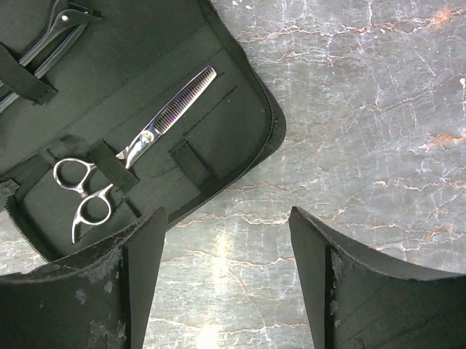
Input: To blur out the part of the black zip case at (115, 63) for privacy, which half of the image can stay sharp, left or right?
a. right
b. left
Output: a. right
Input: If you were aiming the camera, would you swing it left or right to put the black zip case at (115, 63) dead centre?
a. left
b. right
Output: a. left
